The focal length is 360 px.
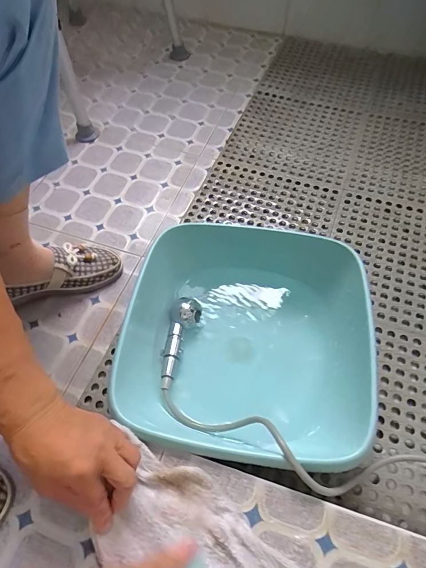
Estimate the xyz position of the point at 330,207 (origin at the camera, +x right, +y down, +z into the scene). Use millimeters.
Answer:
(243, -158, 746)

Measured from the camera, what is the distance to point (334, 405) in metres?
0.50

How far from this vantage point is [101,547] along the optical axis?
13.95 inches

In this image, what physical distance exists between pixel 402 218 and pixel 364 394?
0.41 m

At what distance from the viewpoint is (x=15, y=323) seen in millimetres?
349

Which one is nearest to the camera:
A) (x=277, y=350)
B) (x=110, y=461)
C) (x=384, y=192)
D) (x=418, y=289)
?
(x=110, y=461)

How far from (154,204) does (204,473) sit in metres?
0.54

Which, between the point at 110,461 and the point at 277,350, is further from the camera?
the point at 277,350

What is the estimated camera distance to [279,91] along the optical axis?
100.8cm

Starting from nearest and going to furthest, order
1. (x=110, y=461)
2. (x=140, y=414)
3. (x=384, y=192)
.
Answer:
(x=110, y=461) → (x=140, y=414) → (x=384, y=192)

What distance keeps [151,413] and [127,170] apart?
55.4cm

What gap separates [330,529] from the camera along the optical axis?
1.222 ft

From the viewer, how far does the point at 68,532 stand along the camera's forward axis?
1.212ft

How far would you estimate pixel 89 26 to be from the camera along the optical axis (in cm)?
131.0

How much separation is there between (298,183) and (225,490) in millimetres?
611

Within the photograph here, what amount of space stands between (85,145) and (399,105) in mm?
816

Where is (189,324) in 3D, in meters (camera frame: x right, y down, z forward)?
(-0.036, 0.064, 0.560)

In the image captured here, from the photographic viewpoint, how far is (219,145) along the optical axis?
2.844 ft

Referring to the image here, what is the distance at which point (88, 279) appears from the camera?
622 mm

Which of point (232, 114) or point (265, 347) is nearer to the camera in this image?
point (265, 347)

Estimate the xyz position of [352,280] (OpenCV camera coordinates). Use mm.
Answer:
(203, -5, 523)

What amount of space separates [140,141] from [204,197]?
258 mm

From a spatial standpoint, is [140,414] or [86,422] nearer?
[86,422]
